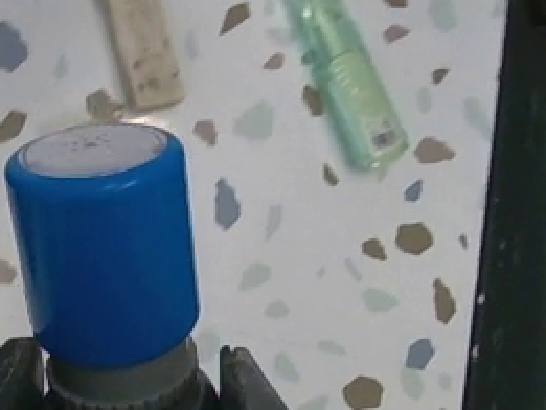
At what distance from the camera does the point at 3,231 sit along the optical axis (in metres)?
0.28

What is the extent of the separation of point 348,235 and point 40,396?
0.23 meters

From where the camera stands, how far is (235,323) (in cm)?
32.0

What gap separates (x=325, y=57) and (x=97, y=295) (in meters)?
0.25

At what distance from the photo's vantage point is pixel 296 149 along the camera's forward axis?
13.51 inches

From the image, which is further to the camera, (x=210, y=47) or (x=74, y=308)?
(x=210, y=47)

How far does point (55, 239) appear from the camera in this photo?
0.371 ft

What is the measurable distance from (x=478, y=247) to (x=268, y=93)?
0.392 feet

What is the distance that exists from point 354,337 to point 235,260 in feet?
0.20

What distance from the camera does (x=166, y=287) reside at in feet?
0.40

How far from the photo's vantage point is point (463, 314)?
14.54 inches

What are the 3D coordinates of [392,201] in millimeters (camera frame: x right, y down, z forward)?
(50, -1, 361)

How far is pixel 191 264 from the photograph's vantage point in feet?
0.42

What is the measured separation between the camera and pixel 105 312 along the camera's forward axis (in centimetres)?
11.8

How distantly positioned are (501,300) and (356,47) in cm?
13.0

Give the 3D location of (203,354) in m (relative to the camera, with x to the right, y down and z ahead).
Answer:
(-0.027, 0.058, 0.313)

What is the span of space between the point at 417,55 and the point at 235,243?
0.12m

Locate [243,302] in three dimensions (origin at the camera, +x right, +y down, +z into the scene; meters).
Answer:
(-0.012, 0.039, 0.323)

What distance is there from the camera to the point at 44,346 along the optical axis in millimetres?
125
